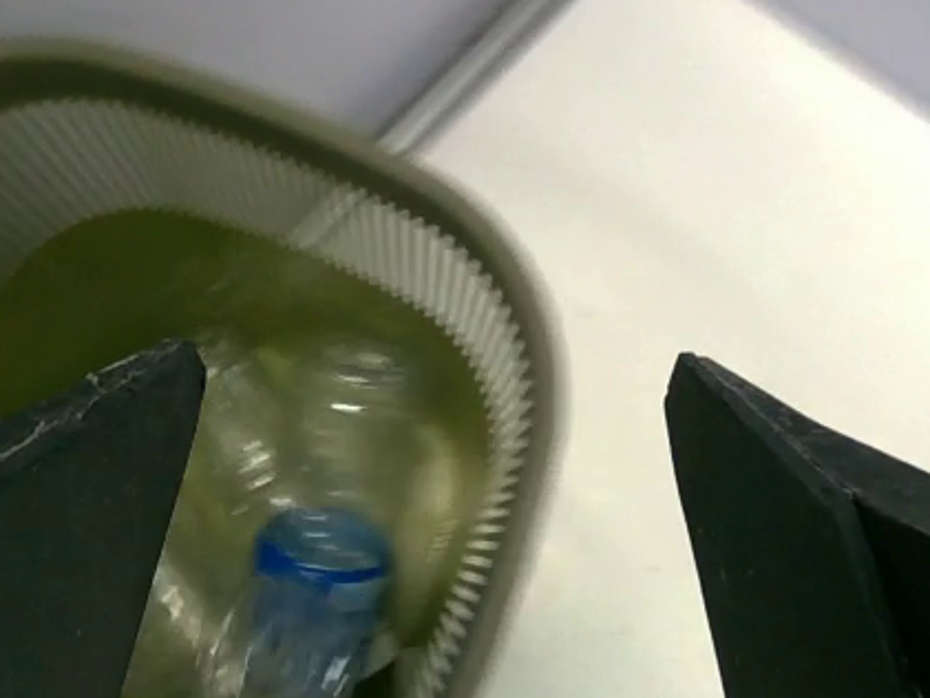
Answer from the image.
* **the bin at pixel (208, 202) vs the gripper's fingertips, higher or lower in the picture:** higher
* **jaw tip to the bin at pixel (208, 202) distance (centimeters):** 24.6
